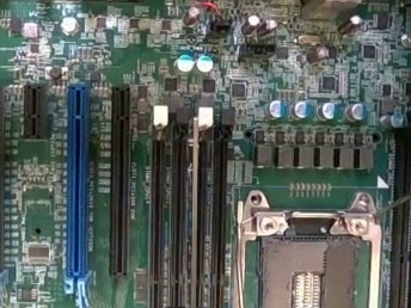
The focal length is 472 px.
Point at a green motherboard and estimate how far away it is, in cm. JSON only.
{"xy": [30, 233], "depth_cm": 22.9}
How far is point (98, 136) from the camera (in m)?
0.23
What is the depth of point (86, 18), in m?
0.23
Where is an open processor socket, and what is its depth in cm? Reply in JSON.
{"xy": [309, 286], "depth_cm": 23.7}
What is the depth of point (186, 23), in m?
0.23
